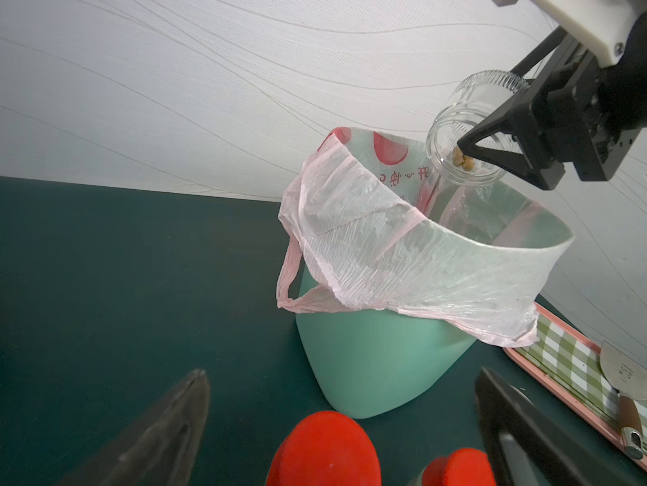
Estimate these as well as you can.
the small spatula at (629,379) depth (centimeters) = 45.7
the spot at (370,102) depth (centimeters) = 59.1
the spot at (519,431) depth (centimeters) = 7.2
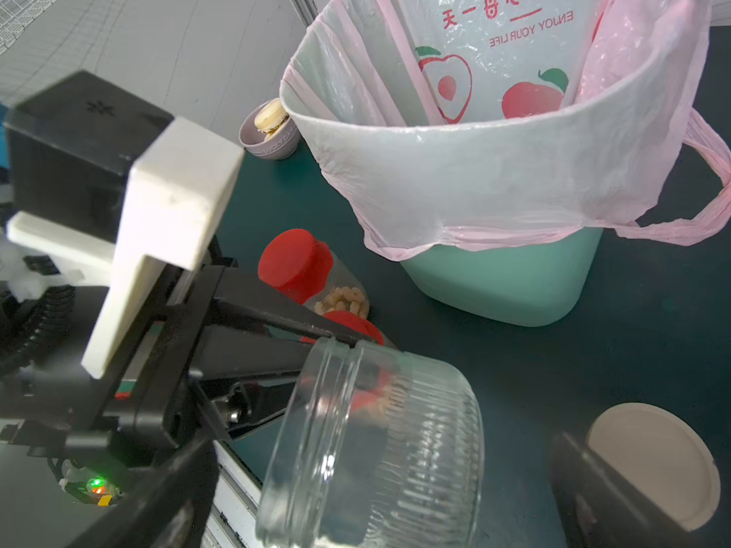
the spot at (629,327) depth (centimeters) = 30.7
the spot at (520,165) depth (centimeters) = 14.3
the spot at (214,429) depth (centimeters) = 15.2
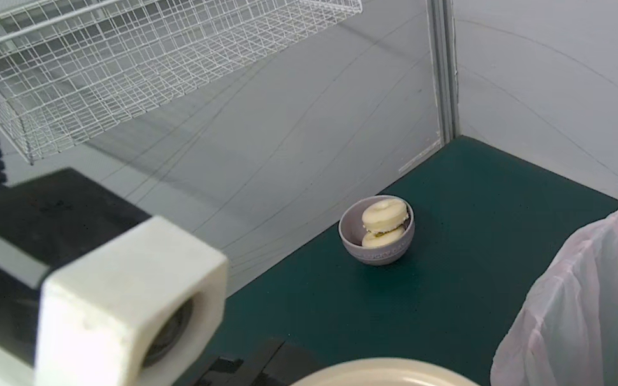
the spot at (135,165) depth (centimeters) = 66.0
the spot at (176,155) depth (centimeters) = 68.2
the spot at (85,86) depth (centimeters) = 58.5
